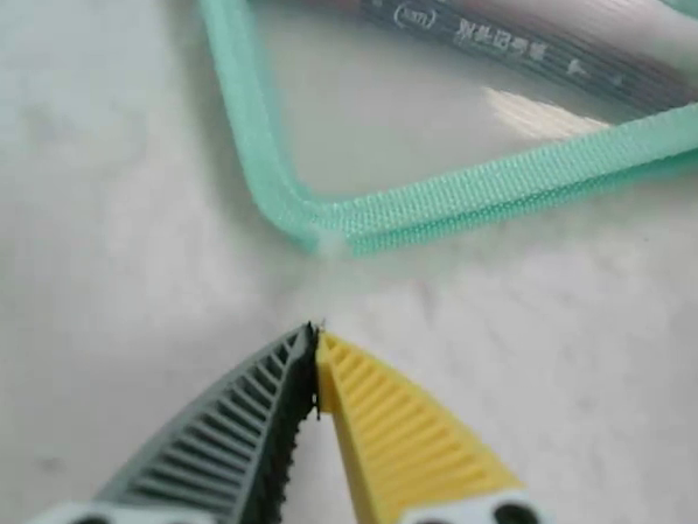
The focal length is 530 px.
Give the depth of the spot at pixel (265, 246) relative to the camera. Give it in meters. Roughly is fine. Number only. 0.17
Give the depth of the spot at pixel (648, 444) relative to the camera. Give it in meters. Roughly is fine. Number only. 0.16
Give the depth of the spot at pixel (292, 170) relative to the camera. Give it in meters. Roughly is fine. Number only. 0.17
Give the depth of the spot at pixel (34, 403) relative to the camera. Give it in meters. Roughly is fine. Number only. 0.16
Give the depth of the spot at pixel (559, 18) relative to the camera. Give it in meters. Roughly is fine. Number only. 0.18
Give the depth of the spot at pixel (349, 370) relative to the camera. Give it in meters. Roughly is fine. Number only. 0.12
